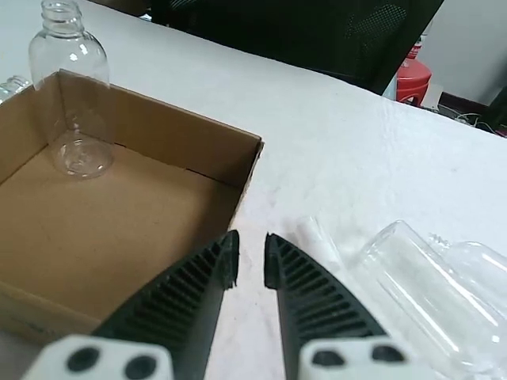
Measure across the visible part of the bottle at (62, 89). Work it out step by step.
Real size ≈ 4.3 cm
Edge pixels: (36, 94), (108, 82)
Size in the image = sqrt((108 - 36)^2 + (94 - 82)^2) = 73 px
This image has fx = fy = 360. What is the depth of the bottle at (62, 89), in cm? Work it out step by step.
Depth = focal length * real size / size in the image = 360 * 4.3 / 73 = 21.2 cm
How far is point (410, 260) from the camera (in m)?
0.271
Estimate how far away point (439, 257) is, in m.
0.281
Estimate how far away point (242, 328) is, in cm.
21.3
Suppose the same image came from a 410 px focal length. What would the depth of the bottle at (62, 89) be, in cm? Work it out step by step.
Depth = focal length * real size / size in the image = 410 * 4.3 / 73 = 24.2 cm
